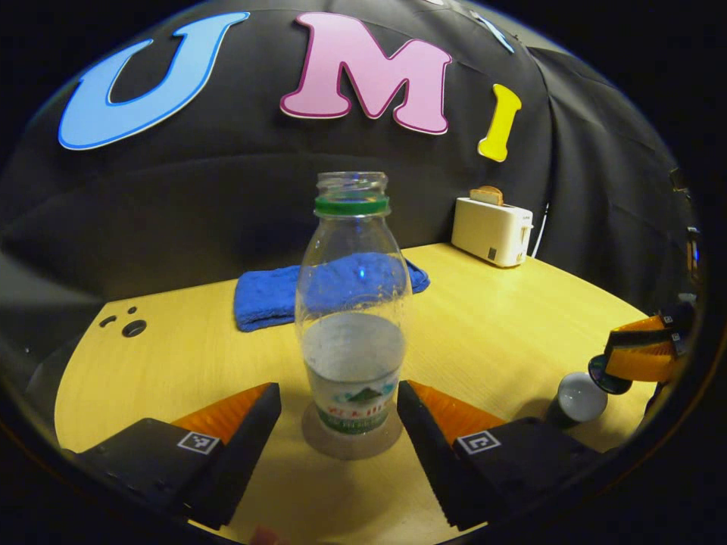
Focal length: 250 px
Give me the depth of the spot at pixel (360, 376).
It's 11.4 cm away.
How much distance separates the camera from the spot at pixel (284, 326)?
Estimated at 30.6 cm.
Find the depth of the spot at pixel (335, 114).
33.9 cm, roughly.
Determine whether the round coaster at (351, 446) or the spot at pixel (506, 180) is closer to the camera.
Should be the round coaster at (351, 446).
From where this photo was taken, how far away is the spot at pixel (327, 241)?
Approximately 10.2 cm.
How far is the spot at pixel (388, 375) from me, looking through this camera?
The camera is 12.1 cm from the spot at pixel (388, 375).
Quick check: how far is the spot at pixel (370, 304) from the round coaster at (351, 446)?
approx 14.7 cm
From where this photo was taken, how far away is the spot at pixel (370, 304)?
Approximately 10.4 cm.
